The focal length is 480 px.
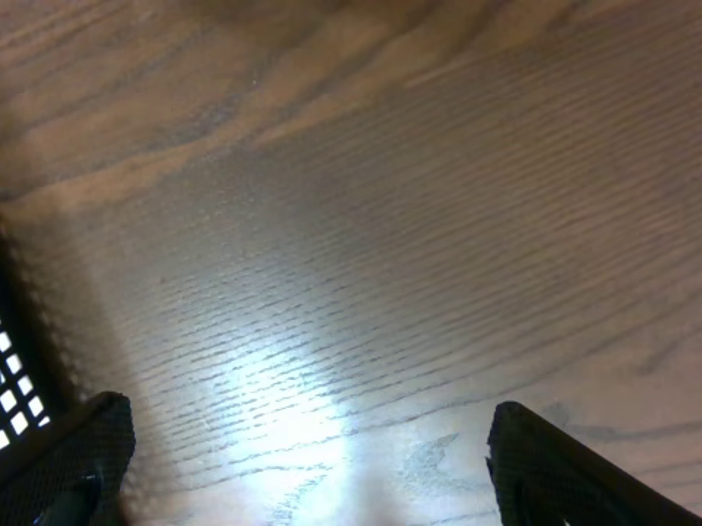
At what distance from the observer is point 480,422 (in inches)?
10.52

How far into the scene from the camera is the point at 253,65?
0.703ft

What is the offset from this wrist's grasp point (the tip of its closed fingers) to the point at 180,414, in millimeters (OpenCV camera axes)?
(-86, 50, 163)

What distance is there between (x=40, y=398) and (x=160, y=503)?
9.6cm

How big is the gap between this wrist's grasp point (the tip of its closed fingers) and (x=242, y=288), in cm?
15.5

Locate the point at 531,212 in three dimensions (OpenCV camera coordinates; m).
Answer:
(0.087, -0.025, 0.239)

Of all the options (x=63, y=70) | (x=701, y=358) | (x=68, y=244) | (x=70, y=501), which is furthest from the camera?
(x=701, y=358)

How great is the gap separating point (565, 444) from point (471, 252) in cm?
17.1

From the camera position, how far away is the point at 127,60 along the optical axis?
210mm

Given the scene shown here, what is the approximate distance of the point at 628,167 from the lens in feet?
0.774

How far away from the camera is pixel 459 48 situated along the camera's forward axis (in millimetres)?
218

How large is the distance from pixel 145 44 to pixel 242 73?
0.046 metres

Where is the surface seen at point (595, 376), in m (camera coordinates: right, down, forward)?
(0.129, 0.060, 0.263)

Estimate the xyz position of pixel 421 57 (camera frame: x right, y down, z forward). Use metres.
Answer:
(0.032, -0.093, 0.218)

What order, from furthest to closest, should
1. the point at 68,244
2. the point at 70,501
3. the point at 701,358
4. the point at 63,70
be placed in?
the point at 701,358 > the point at 68,244 > the point at 63,70 > the point at 70,501

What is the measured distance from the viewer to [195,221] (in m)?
0.231

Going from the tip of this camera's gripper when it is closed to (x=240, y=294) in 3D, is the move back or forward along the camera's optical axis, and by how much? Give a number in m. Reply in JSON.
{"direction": "forward", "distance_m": 0.147}

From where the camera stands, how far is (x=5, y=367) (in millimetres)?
212

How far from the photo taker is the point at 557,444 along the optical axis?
3.01 inches

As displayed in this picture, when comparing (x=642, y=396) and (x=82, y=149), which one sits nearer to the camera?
(x=82, y=149)

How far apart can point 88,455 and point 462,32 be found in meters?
0.217

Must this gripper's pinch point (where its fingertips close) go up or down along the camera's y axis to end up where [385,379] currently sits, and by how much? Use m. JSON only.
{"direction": "down", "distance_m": 0.028}

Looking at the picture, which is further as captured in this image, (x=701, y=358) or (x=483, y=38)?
(x=701, y=358)

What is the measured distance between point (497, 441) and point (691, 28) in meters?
0.225

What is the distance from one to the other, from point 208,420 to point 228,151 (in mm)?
148

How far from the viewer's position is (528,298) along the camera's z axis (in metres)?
0.250
